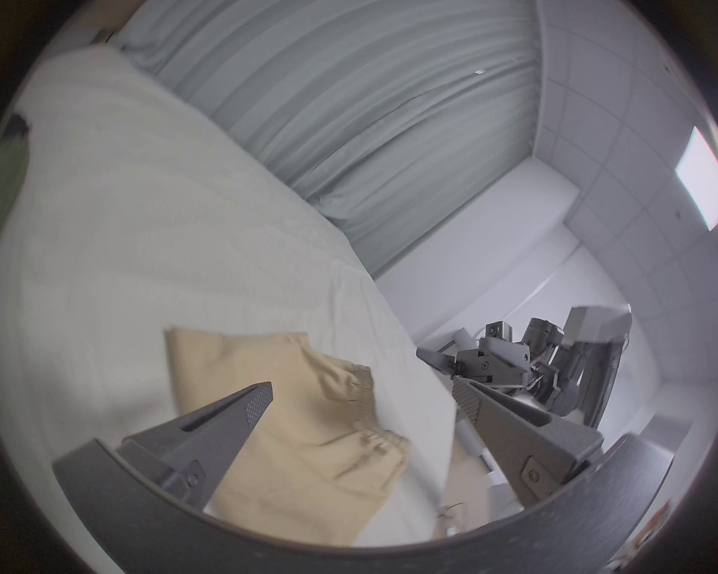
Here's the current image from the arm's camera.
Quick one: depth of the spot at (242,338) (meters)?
Roughly 0.207 m.
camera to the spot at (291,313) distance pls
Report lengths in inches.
It's 13.2 in away.
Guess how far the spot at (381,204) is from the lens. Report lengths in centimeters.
Roughly 145.5 cm.
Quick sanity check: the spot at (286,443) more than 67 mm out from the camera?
yes
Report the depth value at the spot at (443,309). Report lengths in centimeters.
It's 185.2 cm away.
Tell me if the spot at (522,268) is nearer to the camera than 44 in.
no
